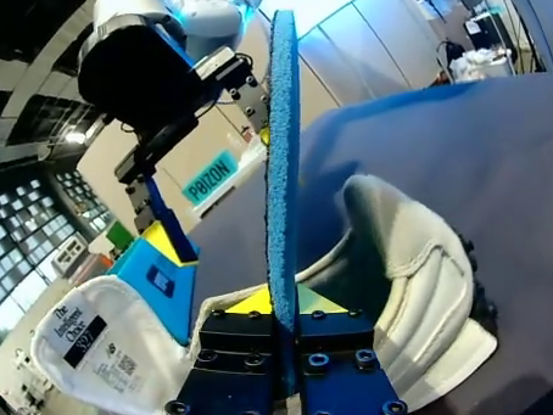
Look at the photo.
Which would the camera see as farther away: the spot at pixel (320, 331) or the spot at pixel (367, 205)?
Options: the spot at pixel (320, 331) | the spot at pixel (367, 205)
the spot at pixel (367, 205)
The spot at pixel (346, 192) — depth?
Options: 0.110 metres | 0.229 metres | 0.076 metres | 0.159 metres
0.110 metres
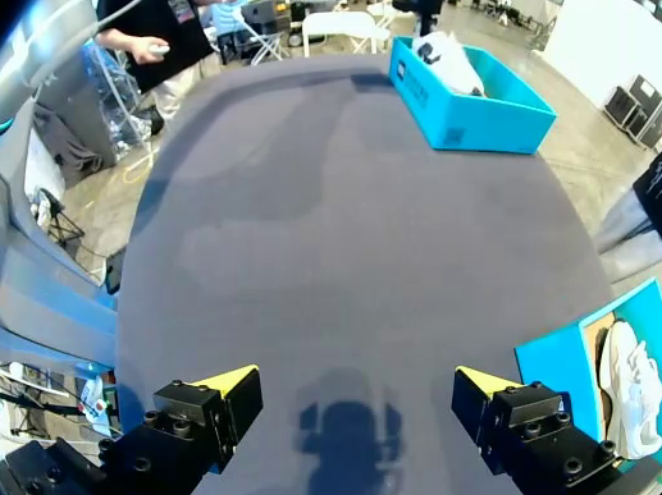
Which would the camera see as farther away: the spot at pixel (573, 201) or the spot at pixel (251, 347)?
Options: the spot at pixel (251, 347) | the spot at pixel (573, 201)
the spot at pixel (573, 201)
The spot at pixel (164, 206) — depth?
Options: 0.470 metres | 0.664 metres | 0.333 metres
0.470 metres
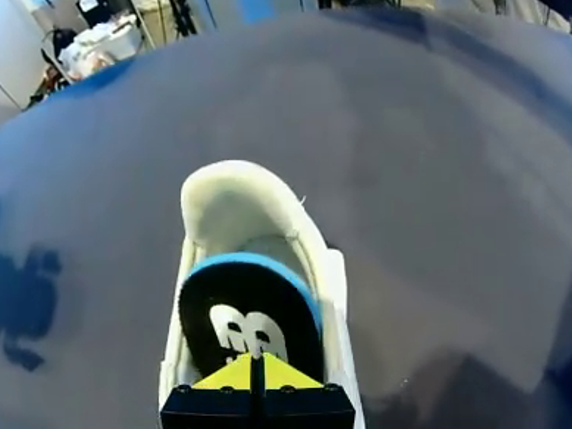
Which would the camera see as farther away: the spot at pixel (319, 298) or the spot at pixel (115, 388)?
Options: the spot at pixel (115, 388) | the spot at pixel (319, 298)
the spot at pixel (115, 388)
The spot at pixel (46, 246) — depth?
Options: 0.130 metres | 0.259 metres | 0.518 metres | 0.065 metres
0.259 metres
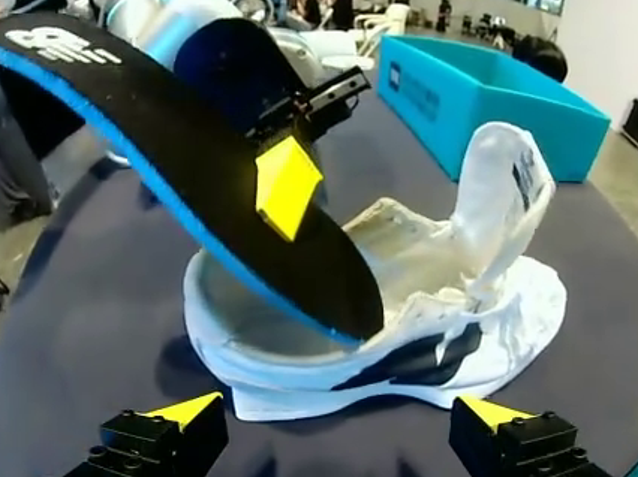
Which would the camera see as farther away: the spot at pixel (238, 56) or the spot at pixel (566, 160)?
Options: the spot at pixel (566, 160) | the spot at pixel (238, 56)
the spot at pixel (566, 160)
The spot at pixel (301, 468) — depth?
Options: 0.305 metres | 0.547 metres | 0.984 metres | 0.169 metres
0.169 metres
